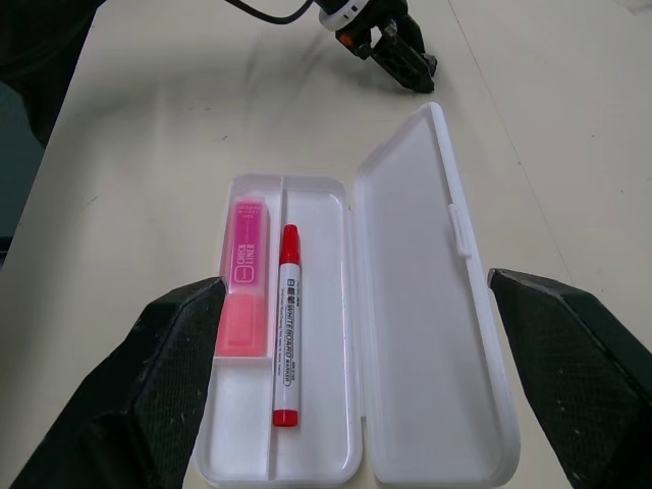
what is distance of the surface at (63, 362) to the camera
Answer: 9.0 inches.
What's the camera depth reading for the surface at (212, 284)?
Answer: 3.7 inches.
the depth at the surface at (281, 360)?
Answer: 9.1 inches.
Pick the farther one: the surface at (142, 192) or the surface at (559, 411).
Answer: The surface at (142, 192).
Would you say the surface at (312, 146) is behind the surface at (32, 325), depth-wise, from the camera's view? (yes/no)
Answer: Yes.
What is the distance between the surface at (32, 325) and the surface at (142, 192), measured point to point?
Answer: 4.3 inches.
